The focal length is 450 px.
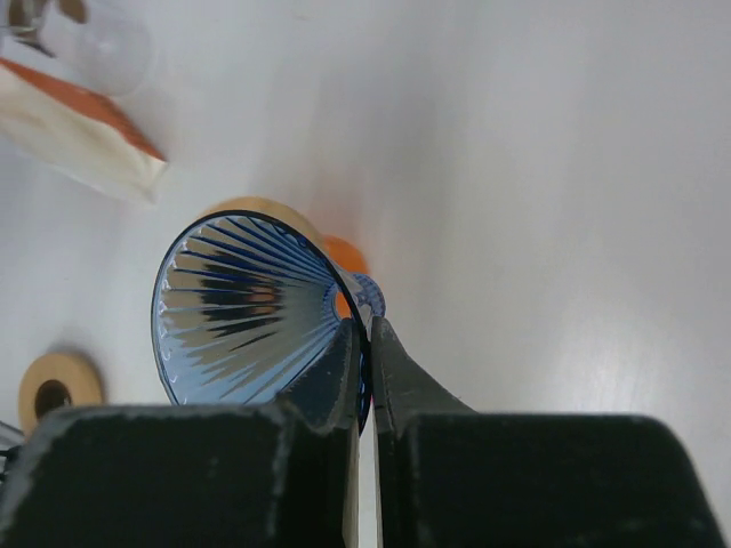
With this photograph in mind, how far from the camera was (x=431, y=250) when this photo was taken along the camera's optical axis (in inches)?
15.58

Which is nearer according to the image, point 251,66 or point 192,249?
point 192,249

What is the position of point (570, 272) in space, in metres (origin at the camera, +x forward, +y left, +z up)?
(0.358, -0.161, 0.004)

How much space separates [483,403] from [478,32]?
0.322 meters

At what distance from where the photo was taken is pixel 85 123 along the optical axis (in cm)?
44.1

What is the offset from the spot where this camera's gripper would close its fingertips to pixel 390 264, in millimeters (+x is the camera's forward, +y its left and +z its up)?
(258, -19, 29)

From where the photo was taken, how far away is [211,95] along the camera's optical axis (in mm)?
480

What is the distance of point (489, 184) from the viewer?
38.1 centimetres

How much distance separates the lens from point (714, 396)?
1.063 feet

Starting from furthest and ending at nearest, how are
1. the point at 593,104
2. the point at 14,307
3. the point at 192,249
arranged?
the point at 14,307 → the point at 593,104 → the point at 192,249

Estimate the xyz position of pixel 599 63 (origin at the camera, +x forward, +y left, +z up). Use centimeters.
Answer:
(35.6, -18.4, 17.2)

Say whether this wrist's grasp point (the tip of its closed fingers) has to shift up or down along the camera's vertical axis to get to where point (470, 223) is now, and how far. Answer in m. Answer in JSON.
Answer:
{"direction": "up", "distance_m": 0.063}

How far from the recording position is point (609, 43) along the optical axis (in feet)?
1.161

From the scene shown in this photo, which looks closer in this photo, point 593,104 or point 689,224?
point 689,224

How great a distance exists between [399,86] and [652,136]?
0.215 metres

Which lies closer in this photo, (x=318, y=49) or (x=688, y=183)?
(x=688, y=183)

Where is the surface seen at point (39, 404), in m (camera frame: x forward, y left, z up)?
(0.515, 0.386, -0.149)

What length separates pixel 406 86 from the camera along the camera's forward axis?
408 mm

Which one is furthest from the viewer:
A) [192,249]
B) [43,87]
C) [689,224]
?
[43,87]

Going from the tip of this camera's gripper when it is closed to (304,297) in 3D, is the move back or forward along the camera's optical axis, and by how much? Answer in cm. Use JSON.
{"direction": "forward", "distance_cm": 6.4}

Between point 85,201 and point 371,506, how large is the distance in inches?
18.81

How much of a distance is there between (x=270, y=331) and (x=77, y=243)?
462mm

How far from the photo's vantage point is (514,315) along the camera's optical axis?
371 millimetres

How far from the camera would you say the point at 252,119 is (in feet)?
1.514

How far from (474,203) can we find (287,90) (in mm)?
223

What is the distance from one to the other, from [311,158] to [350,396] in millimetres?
384

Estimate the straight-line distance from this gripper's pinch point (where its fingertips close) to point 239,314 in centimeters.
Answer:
7.3
